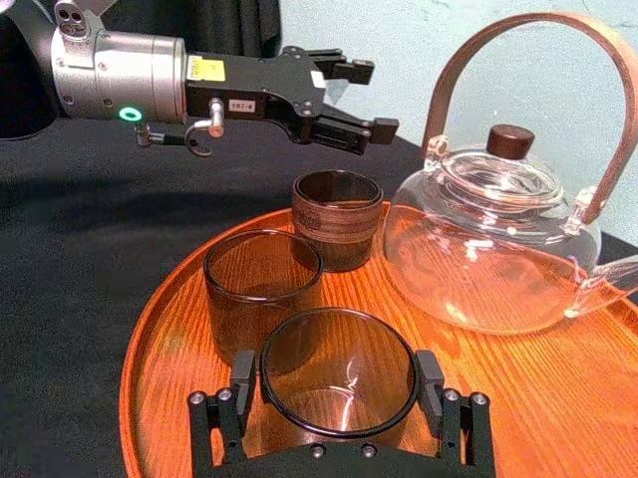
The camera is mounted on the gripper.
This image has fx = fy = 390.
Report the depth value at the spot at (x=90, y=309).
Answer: About 27 cm.
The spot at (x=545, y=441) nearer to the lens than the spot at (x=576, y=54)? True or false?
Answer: True.
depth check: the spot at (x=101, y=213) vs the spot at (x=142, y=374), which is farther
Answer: The spot at (x=101, y=213).
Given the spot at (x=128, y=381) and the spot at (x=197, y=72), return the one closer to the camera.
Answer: The spot at (x=128, y=381).
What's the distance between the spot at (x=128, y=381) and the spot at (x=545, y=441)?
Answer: About 22 cm.
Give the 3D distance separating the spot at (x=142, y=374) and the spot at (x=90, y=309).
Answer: About 8 cm.
